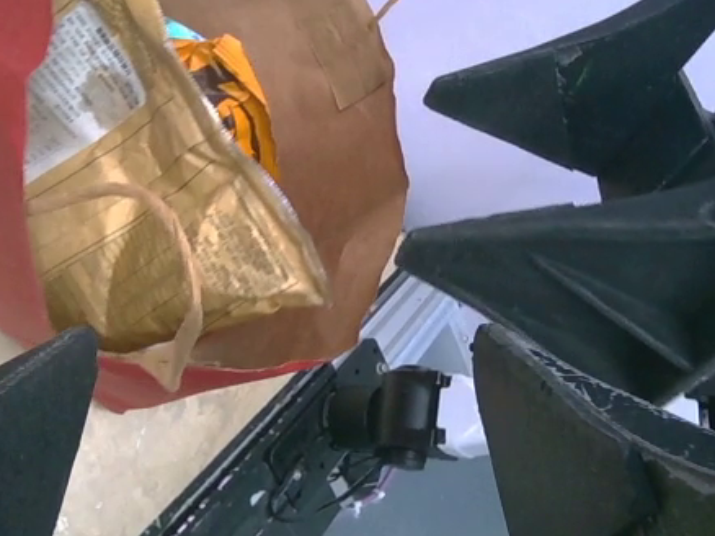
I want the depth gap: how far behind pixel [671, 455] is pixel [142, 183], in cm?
23.1 cm.

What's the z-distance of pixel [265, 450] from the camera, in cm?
Around 59.1 cm.

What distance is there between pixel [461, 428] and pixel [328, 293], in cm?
The distance is about 28.9 cm.

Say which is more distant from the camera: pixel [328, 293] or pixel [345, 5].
Pixel [345, 5], by depth.

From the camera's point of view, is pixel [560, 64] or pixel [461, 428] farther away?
Pixel [461, 428] is further away.

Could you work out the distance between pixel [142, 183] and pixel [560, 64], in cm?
Around 19.9 cm.

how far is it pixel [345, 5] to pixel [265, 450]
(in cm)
Around 39.2 cm.

